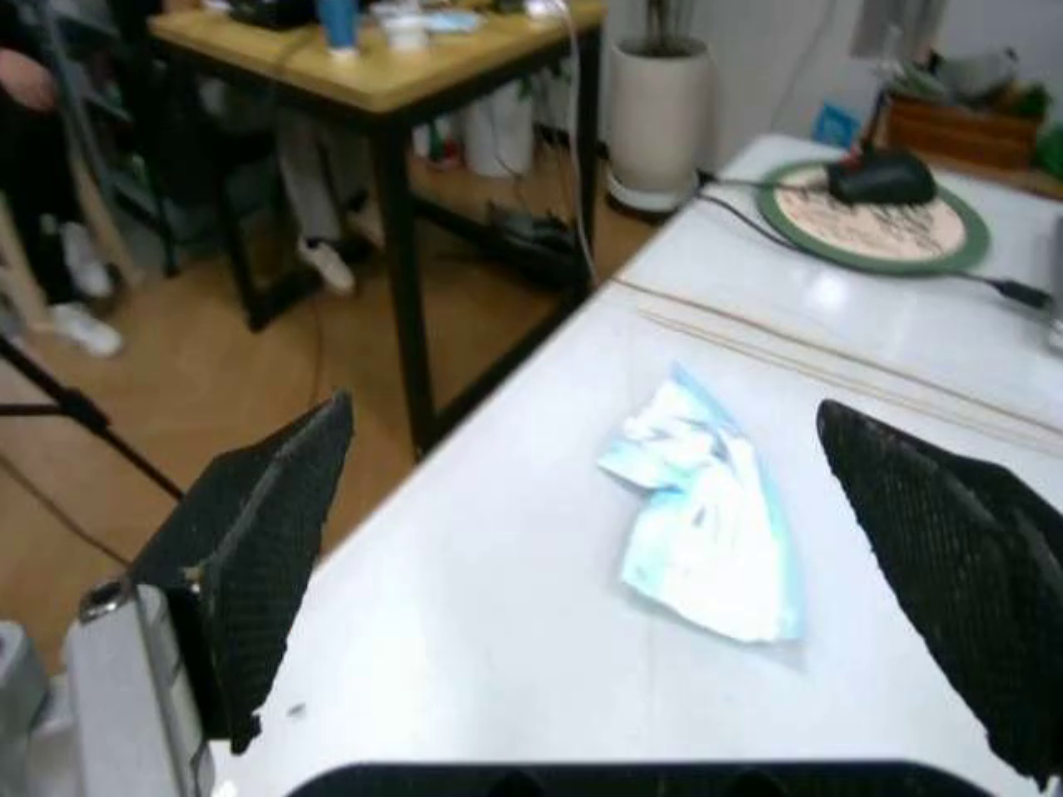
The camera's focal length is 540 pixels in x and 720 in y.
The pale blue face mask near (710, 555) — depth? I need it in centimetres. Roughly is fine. Looks like 30 centimetres.
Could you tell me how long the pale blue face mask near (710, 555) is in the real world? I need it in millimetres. Estimated 156 millimetres.
